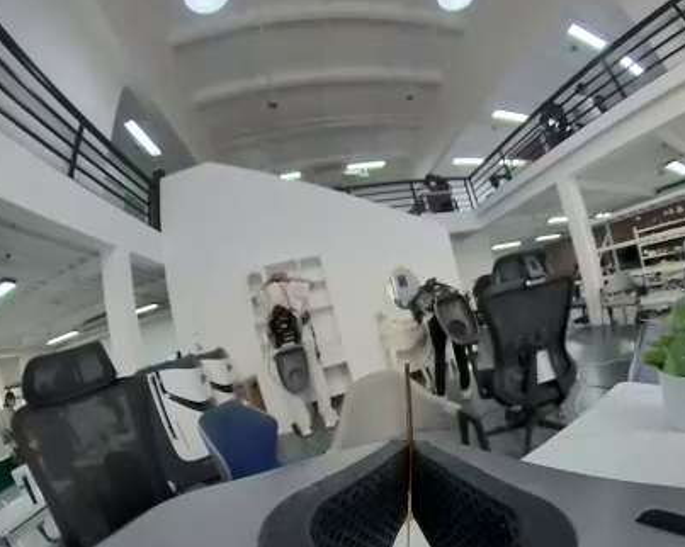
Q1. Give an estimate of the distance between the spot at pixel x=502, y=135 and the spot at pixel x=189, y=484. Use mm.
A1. 9291 mm

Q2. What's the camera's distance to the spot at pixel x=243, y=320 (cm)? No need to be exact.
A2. 290 cm

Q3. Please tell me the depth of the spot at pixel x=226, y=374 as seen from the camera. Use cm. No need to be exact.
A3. 250 cm

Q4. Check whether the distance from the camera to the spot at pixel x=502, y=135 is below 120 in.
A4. Nope

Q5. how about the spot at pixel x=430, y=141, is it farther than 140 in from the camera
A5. Yep

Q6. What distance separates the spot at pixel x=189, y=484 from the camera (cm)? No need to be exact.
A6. 157 cm

